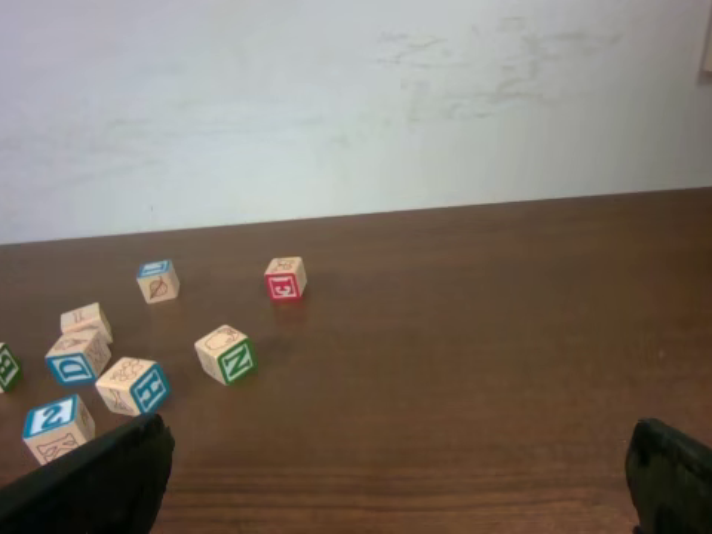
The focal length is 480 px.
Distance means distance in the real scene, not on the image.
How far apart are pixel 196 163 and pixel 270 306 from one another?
0.827ft

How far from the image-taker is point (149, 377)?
358 mm

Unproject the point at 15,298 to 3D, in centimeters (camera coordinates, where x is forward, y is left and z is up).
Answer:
(55.5, 37.0, -3.5)

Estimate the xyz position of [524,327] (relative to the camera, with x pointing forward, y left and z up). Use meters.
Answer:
(0.383, -0.138, -0.049)

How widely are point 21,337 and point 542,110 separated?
23.20 inches

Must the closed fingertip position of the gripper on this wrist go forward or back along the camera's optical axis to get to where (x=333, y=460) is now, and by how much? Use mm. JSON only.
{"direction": "forward", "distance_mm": 205}

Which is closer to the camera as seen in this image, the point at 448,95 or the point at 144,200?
the point at 448,95

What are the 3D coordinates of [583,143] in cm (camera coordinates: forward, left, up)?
(55.4, -27.4, 14.9)

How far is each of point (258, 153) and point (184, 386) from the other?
320 millimetres

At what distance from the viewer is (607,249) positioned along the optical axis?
46.7 cm

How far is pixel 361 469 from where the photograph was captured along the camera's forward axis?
29.0cm

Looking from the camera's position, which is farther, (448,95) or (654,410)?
(448,95)

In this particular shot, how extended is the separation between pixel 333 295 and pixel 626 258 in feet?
0.946

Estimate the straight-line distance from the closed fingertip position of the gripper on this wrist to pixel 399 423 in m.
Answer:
0.233

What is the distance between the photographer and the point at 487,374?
0.342 metres

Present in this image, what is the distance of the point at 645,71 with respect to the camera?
50.7 cm

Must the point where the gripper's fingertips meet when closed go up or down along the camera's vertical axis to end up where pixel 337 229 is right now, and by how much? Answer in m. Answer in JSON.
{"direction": "up", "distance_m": 0.081}

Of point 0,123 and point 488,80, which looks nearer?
point 488,80

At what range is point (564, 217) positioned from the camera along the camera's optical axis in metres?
0.545

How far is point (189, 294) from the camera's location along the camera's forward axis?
50.6 cm

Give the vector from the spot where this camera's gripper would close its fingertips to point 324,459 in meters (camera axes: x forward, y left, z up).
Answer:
(0.207, 0.027, -0.085)

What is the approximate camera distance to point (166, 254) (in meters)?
0.604

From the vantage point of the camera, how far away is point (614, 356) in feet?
1.105

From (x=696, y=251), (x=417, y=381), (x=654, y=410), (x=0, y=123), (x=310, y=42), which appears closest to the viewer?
(x=654, y=410)

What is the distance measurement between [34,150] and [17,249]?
5.67 inches

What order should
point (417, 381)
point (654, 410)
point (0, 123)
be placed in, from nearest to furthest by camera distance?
point (654, 410)
point (417, 381)
point (0, 123)

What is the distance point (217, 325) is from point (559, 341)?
0.296 meters
